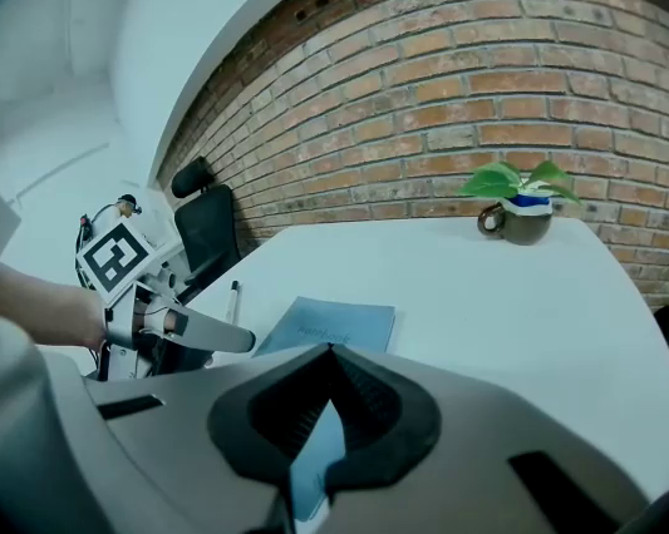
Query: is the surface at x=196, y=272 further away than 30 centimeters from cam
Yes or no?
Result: yes
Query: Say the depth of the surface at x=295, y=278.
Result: 35.6 centimeters
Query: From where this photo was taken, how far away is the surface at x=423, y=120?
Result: 35.1 centimeters
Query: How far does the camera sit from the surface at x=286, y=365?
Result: 8.4 centimeters
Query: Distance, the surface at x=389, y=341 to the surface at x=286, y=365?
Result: 14.4 centimeters
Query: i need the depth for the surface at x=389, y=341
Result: 19.7 centimeters
